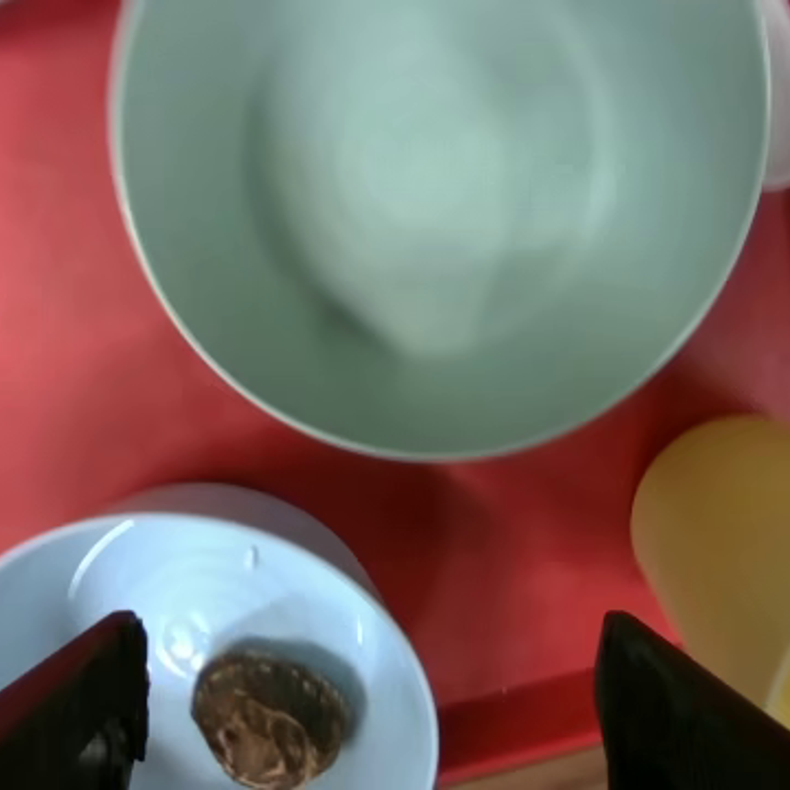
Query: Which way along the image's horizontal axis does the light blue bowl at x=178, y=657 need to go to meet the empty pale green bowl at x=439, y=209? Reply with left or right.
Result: right
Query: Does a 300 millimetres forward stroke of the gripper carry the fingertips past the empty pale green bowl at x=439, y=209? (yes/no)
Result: Yes
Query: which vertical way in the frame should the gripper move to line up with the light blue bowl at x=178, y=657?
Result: down
